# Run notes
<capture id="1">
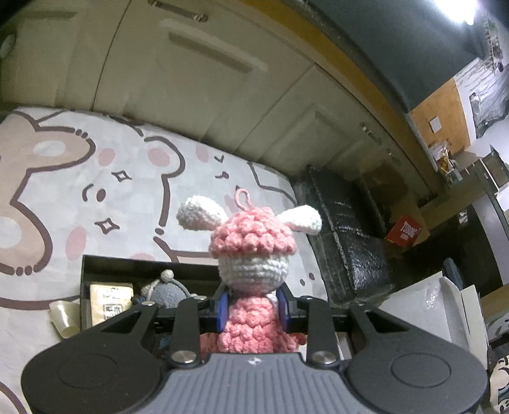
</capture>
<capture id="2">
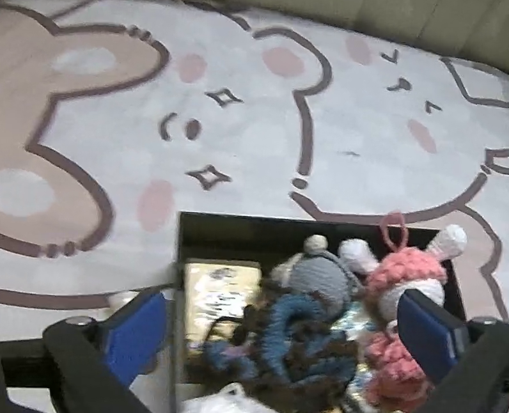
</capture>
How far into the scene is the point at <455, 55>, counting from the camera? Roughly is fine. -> Estimated at 59cm.
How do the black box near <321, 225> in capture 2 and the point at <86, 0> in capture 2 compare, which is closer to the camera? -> the black box near <321, 225> in capture 2
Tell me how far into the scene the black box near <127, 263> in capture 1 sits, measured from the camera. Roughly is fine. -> 23cm from the camera.
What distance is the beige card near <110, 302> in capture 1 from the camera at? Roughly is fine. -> Depth: 22cm.
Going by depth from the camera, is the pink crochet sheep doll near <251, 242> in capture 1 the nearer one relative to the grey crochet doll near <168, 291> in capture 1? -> yes
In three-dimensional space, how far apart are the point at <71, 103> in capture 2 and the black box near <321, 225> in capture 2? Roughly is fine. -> approx 26cm
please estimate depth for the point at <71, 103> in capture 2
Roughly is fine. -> I'd estimate 42cm.
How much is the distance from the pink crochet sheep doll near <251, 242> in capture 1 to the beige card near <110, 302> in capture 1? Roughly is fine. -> Just about 19cm.
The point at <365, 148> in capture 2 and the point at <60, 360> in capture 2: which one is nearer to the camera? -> The point at <60, 360> in capture 2, it seems.
